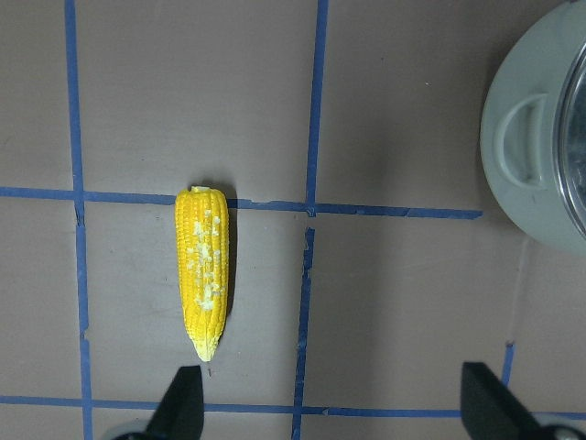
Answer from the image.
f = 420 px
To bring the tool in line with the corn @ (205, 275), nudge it left.
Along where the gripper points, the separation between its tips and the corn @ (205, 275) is 9.6 inches.
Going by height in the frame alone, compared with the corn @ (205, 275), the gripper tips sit lower.
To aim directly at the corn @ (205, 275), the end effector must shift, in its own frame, down.
